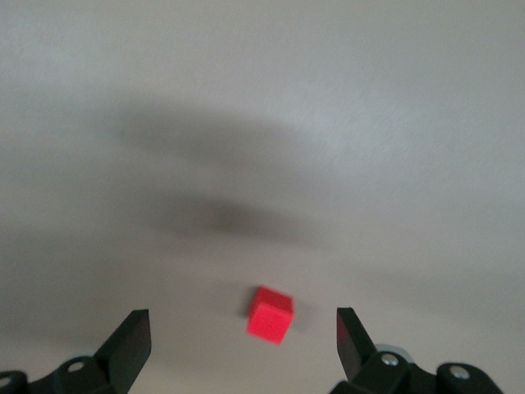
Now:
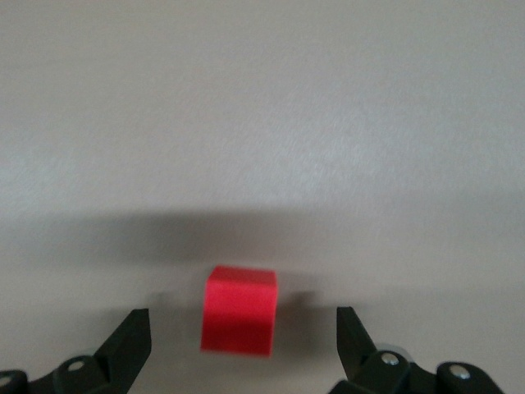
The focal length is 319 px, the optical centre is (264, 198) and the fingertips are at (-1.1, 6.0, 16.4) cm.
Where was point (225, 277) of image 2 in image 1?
[266, 301]
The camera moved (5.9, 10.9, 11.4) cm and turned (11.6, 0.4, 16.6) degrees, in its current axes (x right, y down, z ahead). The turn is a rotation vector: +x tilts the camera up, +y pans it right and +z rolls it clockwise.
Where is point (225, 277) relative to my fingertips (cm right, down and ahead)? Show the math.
Match in image 1: (266, 301)
Lens distortion: small
Corrected for the turn = (266, 301) rotated by (-11.6, -0.4, -16.6) degrees = (306, 372)
Disparity in y = 372 - 277 = 95 px
Pixels from centre = 372 - 198 = 174 px
Depth = (focal length * move down - pixels from centre * move ahead) / disparity = (319 * 10.9 - 174 * 11.4) / 95 = (3477.1 - 1983.6) / 95 = 1493.5 / 95 = 15.7 cm
Right of the camera = (x - centre x) * depth / focal length = (225 - 264) * 15.7 / 319 = -1.9 cm
Down from the camera = (y - centre y) * depth / focal length = (277 - 198) * 15.7 / 319 = 3.9 cm
Offset = (right, down, depth) - fingertips = (-1.9, 3.9, 15.7) - (-1.1, 6.0, 16.4) = (-0.8, -2.1, -0.7) cm
If I closed now, would that point be between the fingertips? no
